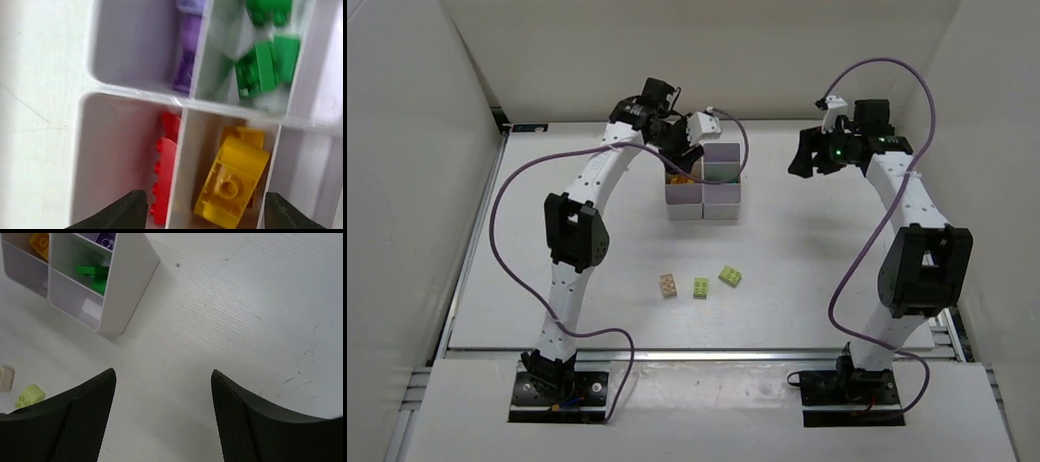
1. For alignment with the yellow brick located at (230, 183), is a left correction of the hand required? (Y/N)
N
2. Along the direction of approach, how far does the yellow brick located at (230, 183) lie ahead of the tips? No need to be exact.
About 5cm along the axis.
